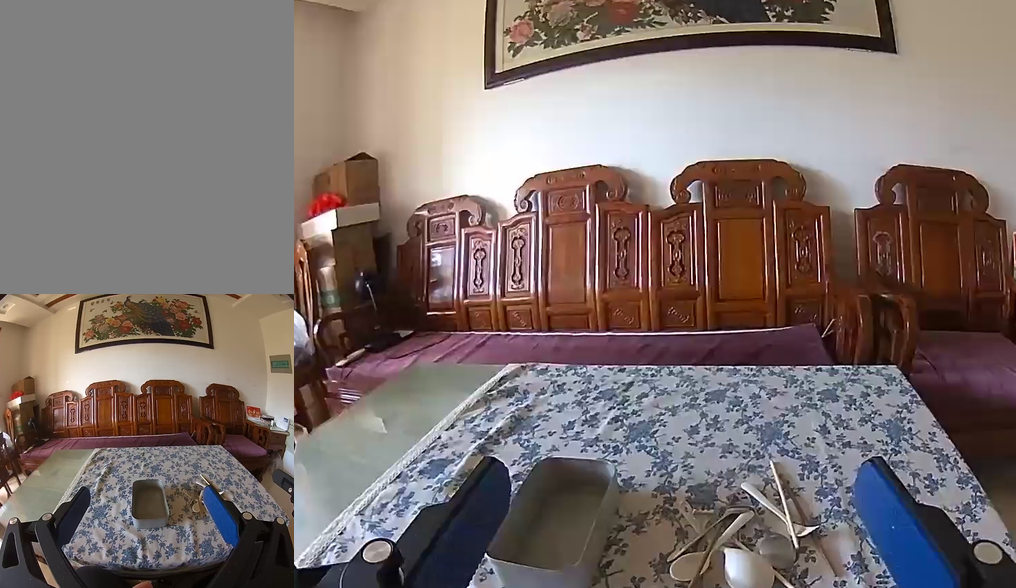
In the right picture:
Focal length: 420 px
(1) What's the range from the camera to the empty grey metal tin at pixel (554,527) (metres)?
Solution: 0.49
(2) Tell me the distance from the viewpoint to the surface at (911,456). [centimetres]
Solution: 55
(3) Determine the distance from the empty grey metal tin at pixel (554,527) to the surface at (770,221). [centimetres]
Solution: 136
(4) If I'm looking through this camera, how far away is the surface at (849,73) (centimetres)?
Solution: 143
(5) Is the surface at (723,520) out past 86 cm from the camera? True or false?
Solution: False.
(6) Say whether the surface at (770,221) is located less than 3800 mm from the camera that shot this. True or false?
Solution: True.
